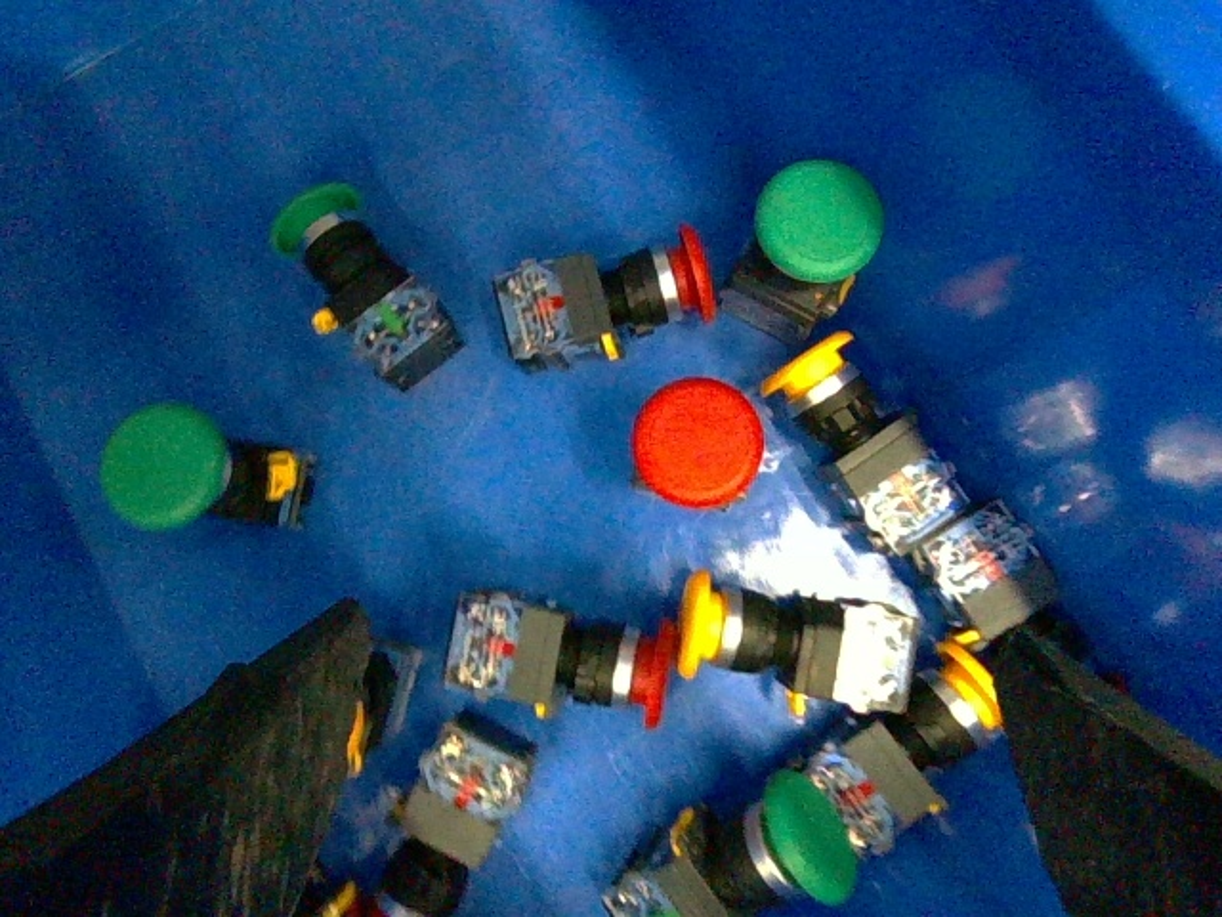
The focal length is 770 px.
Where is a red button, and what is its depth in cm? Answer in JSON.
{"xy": [697, 434], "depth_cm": 21.8}
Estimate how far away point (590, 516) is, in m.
0.286
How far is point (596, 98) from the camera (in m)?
0.307
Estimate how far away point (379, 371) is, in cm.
27.5
